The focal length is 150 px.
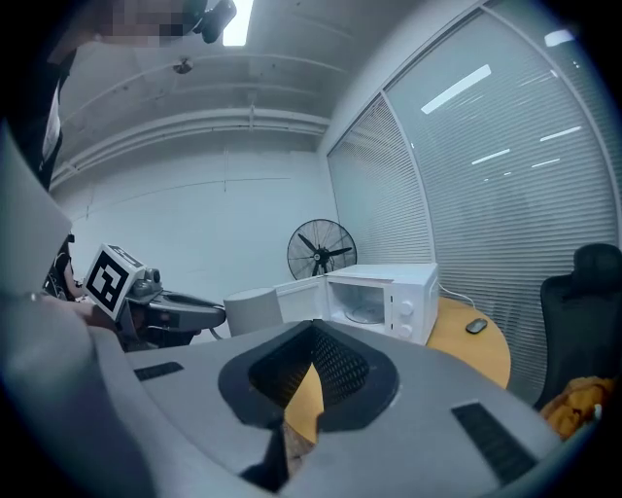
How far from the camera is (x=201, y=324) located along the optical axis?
0.155 m

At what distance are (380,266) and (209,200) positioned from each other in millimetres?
1935

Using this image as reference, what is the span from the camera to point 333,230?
4.828ft

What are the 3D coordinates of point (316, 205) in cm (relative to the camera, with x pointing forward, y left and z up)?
(196.5, -5.4, 58.2)

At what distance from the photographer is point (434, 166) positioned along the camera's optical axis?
27.19 inches

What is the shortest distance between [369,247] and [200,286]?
1919 mm

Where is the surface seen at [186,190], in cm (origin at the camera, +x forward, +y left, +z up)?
(144.4, 159.0, 73.2)

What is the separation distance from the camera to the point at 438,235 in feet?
2.487

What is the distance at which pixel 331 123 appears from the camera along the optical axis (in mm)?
1557

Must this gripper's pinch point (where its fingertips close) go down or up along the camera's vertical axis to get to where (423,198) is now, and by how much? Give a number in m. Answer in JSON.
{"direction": "up", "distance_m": 0.381}

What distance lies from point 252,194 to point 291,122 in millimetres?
1071

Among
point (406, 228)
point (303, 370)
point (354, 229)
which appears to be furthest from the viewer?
point (354, 229)

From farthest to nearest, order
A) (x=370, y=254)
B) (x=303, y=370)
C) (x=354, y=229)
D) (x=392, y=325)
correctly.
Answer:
(x=354, y=229) → (x=370, y=254) → (x=392, y=325) → (x=303, y=370)

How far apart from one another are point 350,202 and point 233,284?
1.635 meters

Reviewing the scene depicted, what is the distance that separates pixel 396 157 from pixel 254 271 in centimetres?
181.4

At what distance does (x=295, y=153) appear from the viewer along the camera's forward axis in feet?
6.409

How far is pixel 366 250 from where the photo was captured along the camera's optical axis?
1.430 metres

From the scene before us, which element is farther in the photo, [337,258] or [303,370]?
[337,258]

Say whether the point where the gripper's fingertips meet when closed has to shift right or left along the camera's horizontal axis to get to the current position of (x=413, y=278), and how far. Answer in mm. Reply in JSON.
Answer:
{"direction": "right", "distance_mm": 316}

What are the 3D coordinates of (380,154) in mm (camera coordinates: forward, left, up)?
(1067, -582, 805)

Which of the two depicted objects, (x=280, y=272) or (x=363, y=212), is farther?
(x=280, y=272)

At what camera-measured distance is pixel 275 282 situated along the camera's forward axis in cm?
173.0

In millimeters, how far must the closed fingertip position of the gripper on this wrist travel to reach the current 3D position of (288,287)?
506

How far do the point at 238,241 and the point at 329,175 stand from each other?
1443mm

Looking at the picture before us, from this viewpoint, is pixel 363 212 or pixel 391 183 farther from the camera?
pixel 363 212

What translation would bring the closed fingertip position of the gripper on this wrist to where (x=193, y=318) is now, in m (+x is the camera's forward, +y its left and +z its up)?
(0.041, 0.145, -0.037)

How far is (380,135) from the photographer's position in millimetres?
1012
